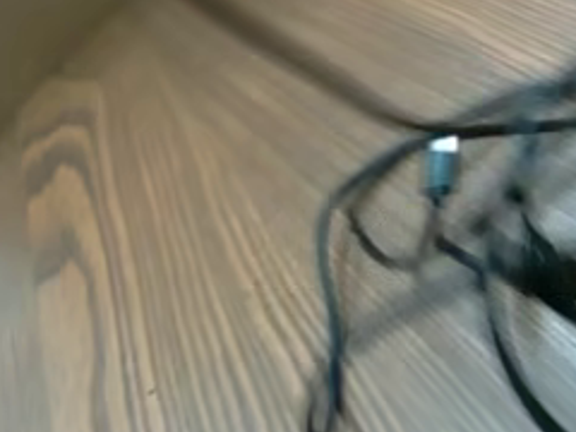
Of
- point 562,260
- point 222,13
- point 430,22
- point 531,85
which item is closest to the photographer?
point 562,260

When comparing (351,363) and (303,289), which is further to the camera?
(303,289)

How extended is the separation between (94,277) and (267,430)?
195 millimetres

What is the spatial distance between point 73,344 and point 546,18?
289 mm

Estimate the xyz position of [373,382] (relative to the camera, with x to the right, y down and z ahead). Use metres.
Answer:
(0.029, 0.057, 0.274)

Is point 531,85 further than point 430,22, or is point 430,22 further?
point 430,22

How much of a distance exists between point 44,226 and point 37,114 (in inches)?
8.31

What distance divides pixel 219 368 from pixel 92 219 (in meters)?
0.206

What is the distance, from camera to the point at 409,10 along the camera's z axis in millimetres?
395

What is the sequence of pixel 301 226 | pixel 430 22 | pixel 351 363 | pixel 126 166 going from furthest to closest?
1. pixel 126 166
2. pixel 430 22
3. pixel 301 226
4. pixel 351 363

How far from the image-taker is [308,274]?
33.0 centimetres

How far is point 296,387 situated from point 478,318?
0.249 ft

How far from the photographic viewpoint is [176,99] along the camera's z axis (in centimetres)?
52.3

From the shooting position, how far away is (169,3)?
643mm

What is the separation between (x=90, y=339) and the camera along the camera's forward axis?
41.6 cm

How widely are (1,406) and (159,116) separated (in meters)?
0.211

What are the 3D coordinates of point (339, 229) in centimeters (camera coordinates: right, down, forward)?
(2.1, 0.5, 33.2)

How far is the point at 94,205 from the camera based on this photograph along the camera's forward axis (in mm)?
510

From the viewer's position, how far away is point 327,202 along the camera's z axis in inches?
13.75

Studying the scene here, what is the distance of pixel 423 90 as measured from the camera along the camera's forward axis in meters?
0.349

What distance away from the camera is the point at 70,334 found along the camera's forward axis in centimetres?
43.1

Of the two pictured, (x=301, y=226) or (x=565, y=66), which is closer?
(x=565, y=66)

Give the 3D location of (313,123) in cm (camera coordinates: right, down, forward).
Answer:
(1.2, -4.7, 39.3)
